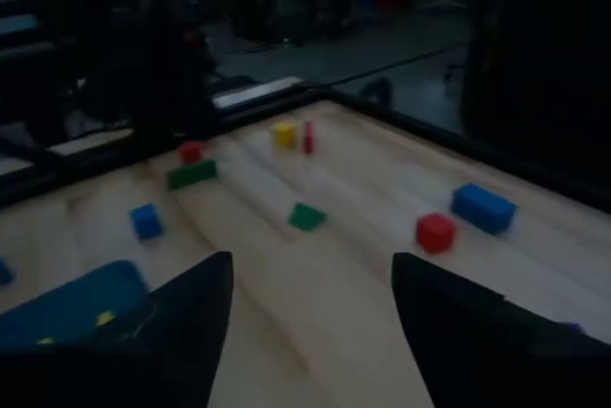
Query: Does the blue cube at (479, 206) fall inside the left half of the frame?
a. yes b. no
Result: b
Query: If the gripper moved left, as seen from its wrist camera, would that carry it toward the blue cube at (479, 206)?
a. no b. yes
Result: a
